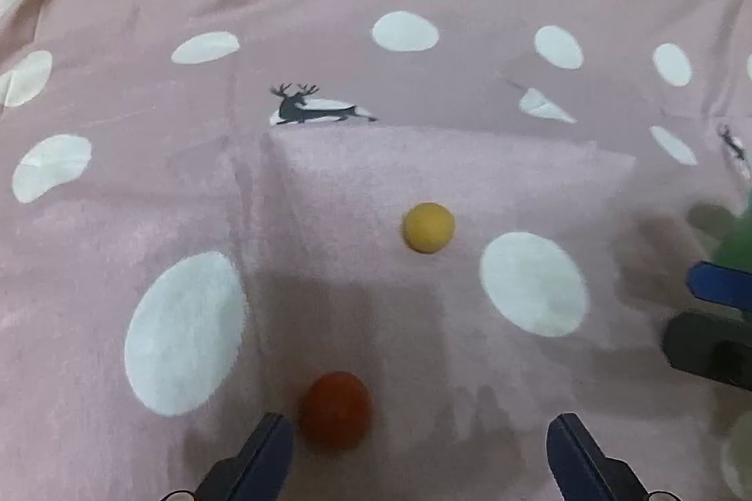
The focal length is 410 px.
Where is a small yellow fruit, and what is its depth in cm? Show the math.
Position in the image: (429, 223)
Edge pixels: (403, 228), (454, 228)
Span in the image = 454 − 403 = 51 px
Physical span ≈ 2.7 cm
Distance = focal length × physical span / span in the image = 410 × 2.7 / 51 = 21.7 cm
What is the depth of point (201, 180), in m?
0.195
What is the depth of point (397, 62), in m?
0.338
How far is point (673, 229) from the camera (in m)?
0.251
